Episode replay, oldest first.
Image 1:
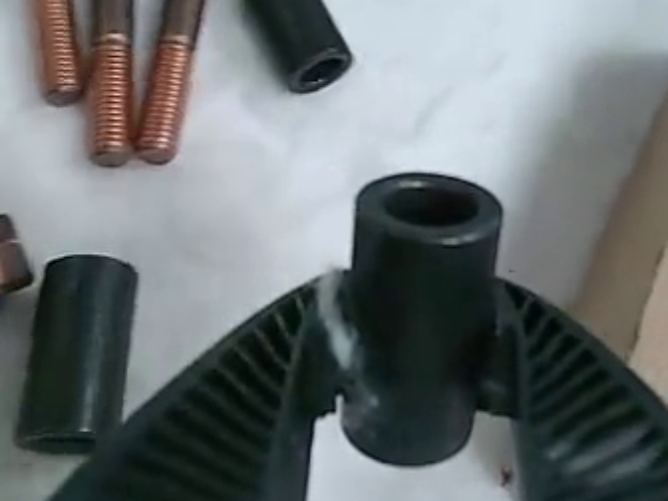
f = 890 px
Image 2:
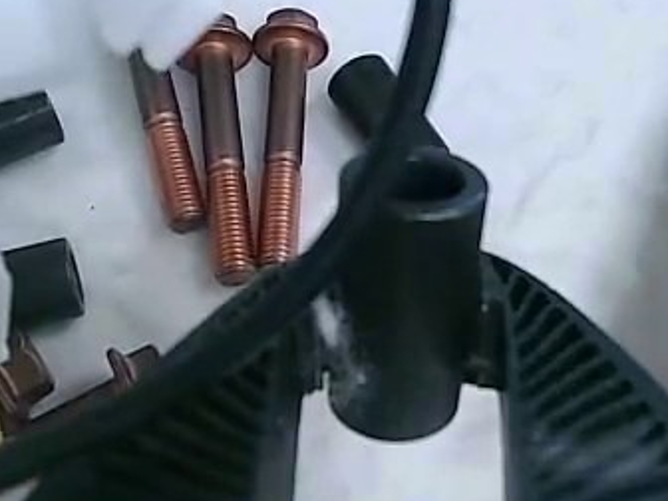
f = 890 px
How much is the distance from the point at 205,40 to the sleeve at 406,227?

Around 153 mm

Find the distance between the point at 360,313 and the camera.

Around 125 mm

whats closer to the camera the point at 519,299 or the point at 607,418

The point at 607,418

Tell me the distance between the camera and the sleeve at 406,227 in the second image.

Around 116 mm

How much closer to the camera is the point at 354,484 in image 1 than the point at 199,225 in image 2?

34 mm

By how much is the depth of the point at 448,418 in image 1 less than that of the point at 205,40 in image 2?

123 mm

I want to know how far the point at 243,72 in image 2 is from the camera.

Around 259 mm

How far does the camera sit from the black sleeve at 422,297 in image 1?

Around 118 mm

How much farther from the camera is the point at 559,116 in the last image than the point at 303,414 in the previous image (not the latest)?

142 mm

